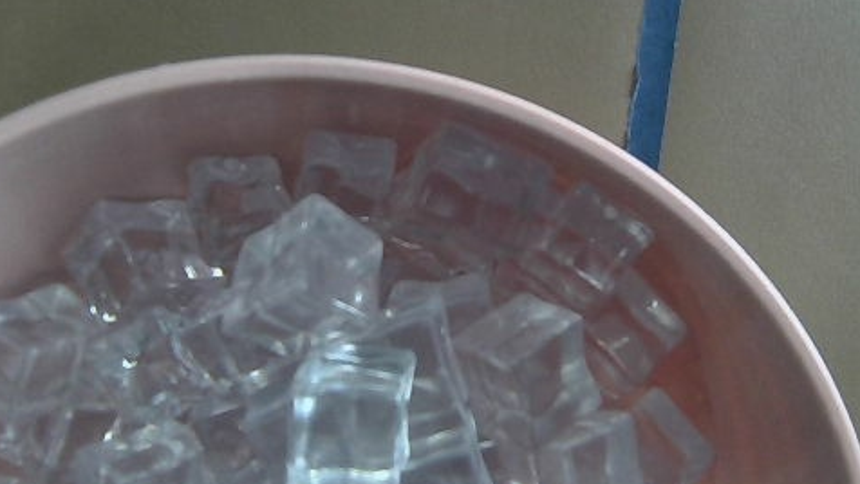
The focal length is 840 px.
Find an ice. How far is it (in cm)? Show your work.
Location: (351, 387)
Endpoints: (289, 424), (406, 434)
Span in pixels = √((406 - 289)² + (434 - 424)²) = 117 px
Actual span ≈ 2.2 cm
Distance from the camera = focal length × actual span / span in pixels = 840 × 2.2 / 117 = 15.8 cm
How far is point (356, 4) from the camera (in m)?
0.224
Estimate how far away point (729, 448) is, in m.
0.188
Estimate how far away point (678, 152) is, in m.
0.234
